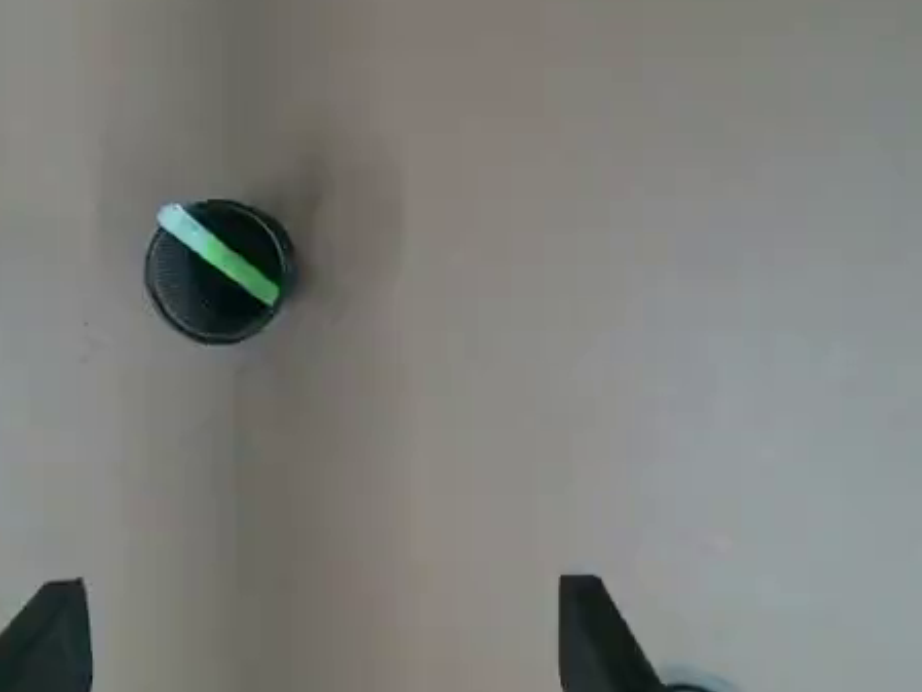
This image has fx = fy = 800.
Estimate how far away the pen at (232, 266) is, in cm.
50.6
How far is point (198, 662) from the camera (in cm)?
61.3
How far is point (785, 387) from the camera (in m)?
0.577
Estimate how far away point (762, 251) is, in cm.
56.9
